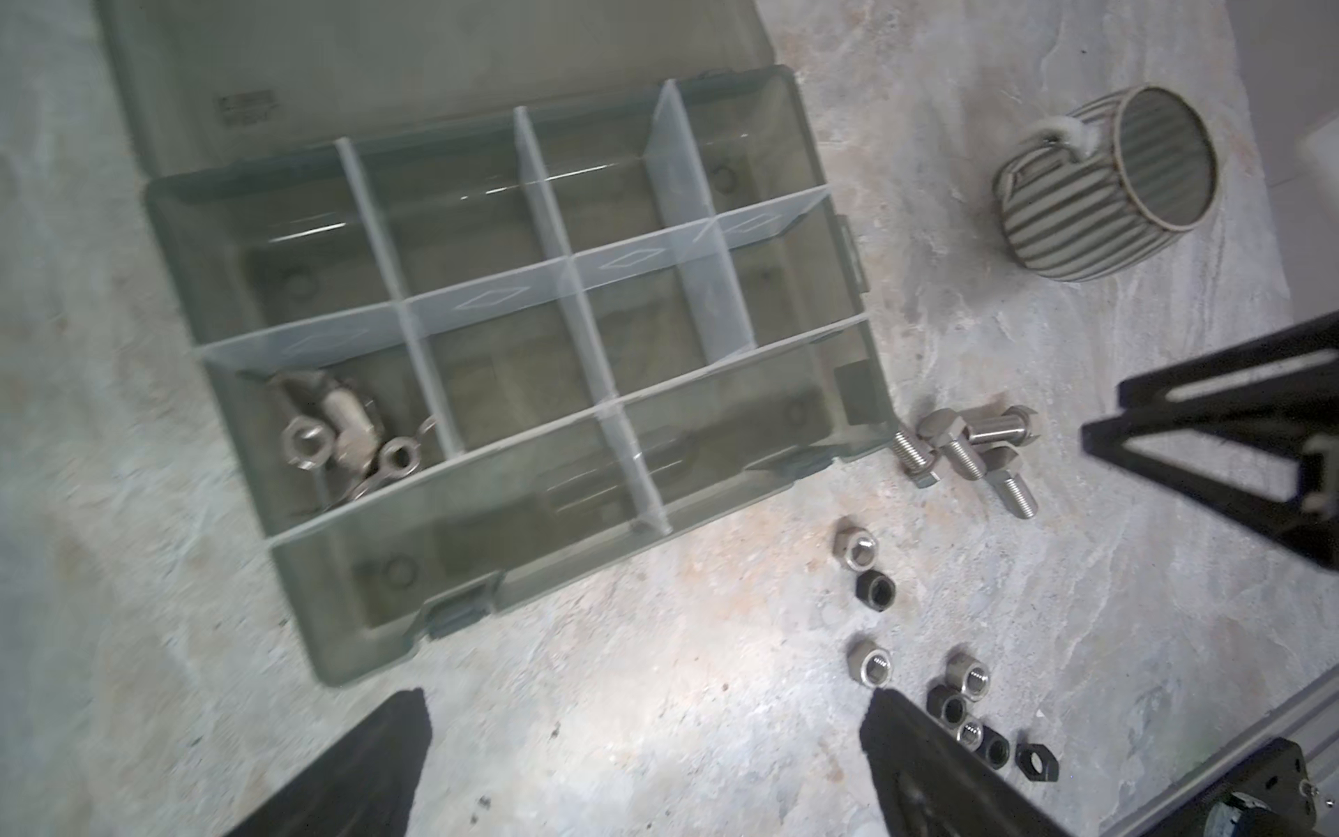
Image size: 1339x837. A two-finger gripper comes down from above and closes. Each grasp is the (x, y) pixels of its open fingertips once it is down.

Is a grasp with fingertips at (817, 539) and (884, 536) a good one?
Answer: Yes

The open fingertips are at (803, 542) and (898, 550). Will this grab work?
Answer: Yes

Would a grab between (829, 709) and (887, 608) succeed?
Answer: No

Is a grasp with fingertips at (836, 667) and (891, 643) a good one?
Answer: Yes

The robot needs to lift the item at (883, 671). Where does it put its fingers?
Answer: [[849, 698], [877, 624]]

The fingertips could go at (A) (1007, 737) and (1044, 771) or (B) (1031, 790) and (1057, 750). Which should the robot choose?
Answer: A

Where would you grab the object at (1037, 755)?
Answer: [[1010, 776], [1037, 735]]

